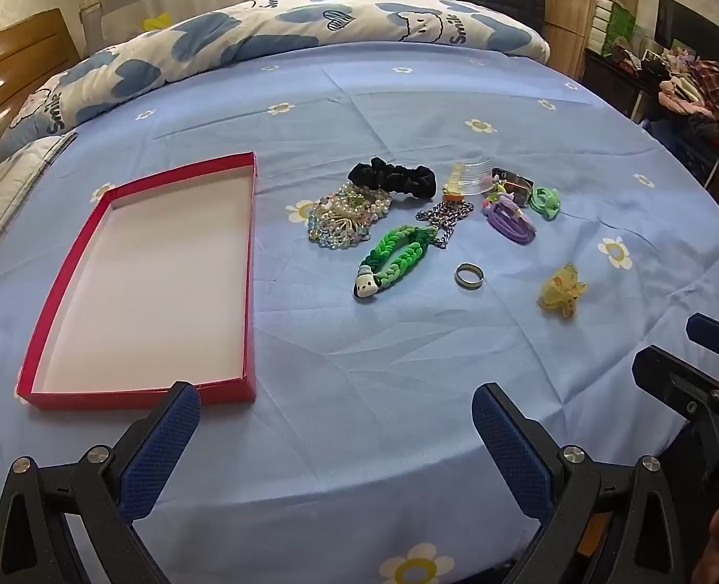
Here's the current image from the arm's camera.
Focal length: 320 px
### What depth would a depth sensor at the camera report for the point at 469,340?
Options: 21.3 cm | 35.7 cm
21.3 cm

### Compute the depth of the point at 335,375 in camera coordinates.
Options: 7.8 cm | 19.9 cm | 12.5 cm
19.9 cm

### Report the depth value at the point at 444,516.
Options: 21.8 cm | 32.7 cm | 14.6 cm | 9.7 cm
14.6 cm

